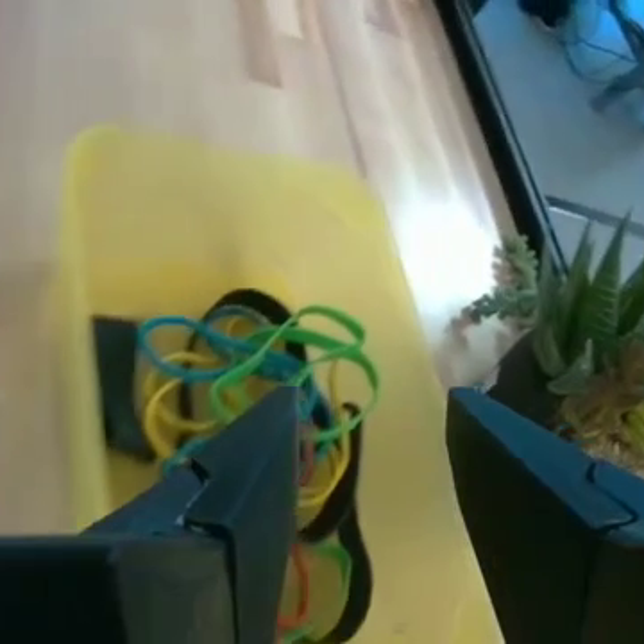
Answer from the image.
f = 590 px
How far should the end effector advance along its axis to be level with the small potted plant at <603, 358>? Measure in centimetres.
13.2 centimetres
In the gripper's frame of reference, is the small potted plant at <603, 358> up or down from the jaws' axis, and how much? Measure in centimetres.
down 4.8 centimetres
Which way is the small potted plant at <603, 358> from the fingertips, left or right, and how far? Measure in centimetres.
right 10.6 centimetres
